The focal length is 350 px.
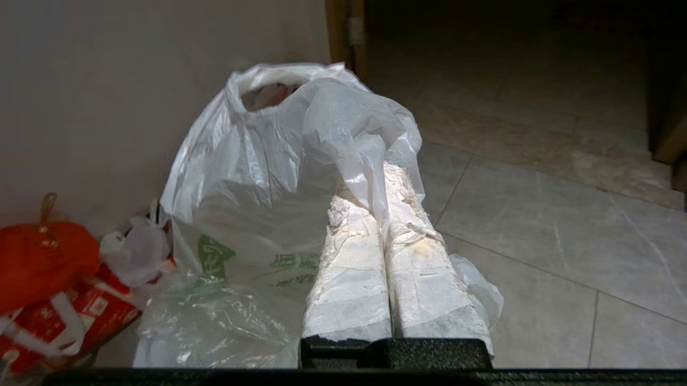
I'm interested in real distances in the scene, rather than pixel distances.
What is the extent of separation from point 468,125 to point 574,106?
433mm

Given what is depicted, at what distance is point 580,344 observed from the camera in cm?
74.0

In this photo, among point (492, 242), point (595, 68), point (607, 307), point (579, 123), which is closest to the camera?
point (607, 307)

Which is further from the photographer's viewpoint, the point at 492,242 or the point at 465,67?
the point at 465,67

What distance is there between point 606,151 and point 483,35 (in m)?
1.030

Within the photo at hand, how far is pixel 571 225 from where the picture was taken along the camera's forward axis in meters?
0.957

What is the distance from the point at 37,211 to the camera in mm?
816

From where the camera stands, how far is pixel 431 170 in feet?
3.799

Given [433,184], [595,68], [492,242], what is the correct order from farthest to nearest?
[595,68] → [433,184] → [492,242]

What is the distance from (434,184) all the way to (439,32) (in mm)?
1235

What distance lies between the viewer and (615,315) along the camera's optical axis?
2.550 feet

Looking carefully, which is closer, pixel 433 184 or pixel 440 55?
pixel 433 184

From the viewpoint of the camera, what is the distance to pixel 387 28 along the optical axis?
2.038m

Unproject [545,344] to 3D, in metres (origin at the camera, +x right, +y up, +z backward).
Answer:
(0.437, -0.326, -0.747)

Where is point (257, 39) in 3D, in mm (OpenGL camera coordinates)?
(-305, 546, -1218)

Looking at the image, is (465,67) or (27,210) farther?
(465,67)

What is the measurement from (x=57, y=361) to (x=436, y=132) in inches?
49.43

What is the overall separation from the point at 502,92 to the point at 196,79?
119.3 cm

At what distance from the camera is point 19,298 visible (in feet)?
2.135

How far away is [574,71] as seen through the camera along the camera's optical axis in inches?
60.25

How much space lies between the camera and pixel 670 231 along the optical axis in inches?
36.06

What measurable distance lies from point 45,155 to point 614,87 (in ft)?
6.357

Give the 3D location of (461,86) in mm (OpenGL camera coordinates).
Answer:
(512, 474, -1513)
